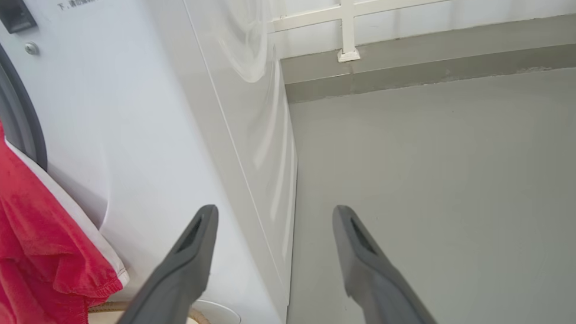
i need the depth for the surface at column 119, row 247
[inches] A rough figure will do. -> 12 inches
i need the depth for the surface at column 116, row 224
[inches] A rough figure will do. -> 11 inches
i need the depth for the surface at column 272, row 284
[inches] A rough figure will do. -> 15 inches
